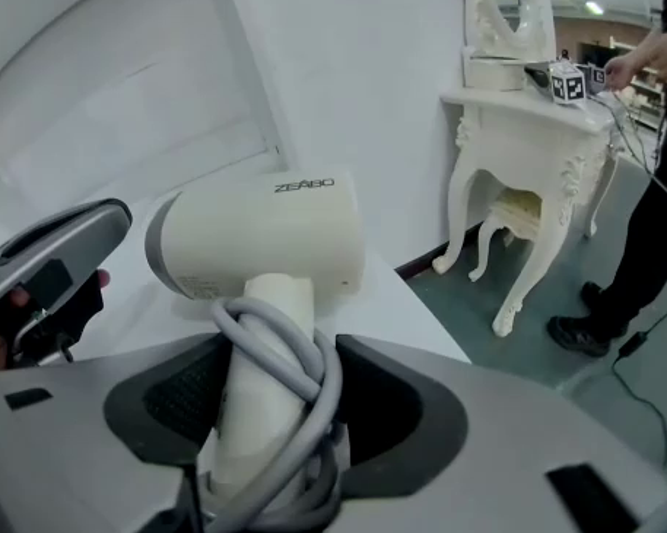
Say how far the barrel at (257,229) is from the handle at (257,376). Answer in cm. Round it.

roughly 6 cm

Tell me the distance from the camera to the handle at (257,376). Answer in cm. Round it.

roughly 7 cm

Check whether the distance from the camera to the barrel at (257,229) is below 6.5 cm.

no

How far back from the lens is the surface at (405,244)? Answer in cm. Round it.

roughly 94 cm

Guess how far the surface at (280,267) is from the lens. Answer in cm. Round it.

roughly 9 cm

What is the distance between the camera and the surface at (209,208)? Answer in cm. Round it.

roughly 8 cm

